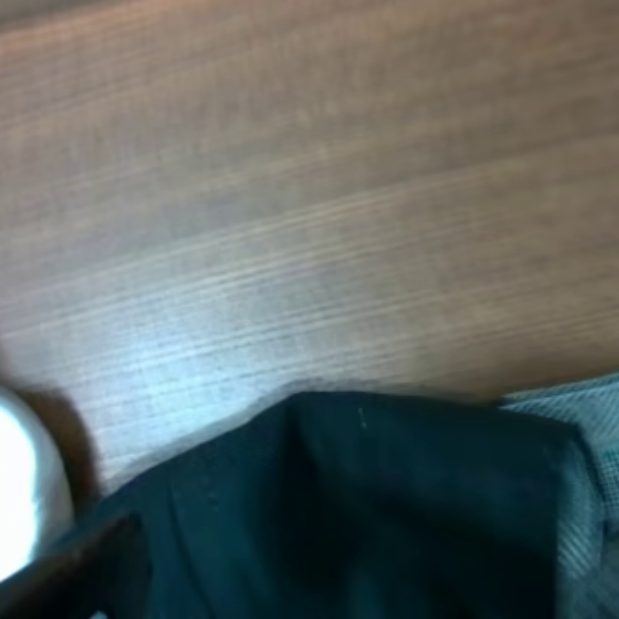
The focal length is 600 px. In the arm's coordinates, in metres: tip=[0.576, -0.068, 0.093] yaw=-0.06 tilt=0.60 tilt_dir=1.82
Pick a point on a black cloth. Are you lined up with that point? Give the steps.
Black cloth: at (351, 523)
Going straight down, the gripper lands at: (448, 475)
Offset right in the image ≈ -0.028 m
Offset up in the image ≈ -0.015 m
Image right, in the arm's axes = (cos(yaw), sin(yaw)) = (cos(-0.06), sin(-0.06)) = (0.998, -0.060)
Image up, in the arm's axes = (-sin(yaw), cos(yaw)) = (0.060, 0.998)
Move = offset right × image right + offset up × image up = -0.028 × (0.998, -0.060) + (-0.015) × (0.060, 0.998) = (-0.029, -0.013) m
Goal = tip + move = (0.576, -0.068) + (-0.029, -0.013) = (0.547, -0.081) m
Length of the move = √((-0.029)² + (-0.013)²) = 0.032 m
Lined up (within 0.02 m)? 0.032 ≥ 0.02, so no
